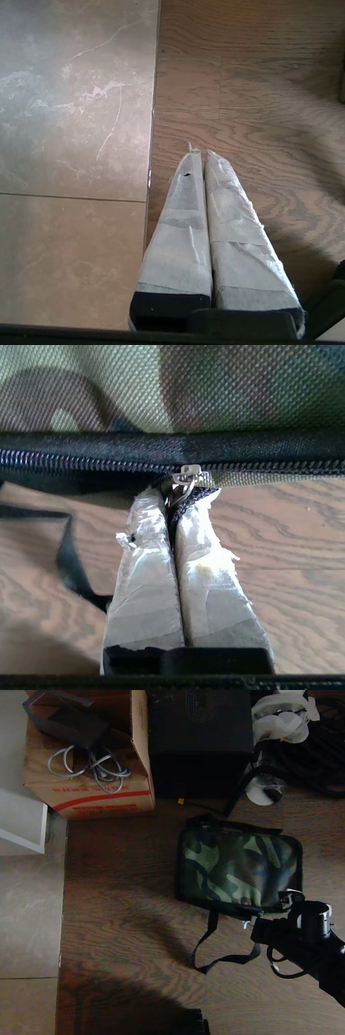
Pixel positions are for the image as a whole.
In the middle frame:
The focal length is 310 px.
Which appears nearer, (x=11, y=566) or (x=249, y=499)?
(x=249, y=499)

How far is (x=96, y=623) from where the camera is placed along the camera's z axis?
0.346 meters

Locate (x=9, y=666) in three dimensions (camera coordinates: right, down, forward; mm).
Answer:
(-244, 223, 438)

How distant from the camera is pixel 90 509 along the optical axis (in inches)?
11.23

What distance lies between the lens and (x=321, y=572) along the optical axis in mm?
250

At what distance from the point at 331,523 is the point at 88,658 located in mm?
314

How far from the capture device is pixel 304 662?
289 millimetres

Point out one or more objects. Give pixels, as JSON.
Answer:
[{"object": "bag", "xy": [121, 388]}]

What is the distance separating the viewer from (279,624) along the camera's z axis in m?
0.279

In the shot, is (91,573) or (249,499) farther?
(91,573)

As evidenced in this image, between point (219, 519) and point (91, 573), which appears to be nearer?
point (219, 519)

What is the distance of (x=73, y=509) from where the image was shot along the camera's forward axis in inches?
11.41

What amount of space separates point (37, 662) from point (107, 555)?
234 millimetres

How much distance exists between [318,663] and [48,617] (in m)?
0.294

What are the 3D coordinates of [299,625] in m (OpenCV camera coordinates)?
(0.108, 0.093, 0.275)

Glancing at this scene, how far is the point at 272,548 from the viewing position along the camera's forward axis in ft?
0.827

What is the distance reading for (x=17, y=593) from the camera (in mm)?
365

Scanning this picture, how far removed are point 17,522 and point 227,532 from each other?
22.0 cm
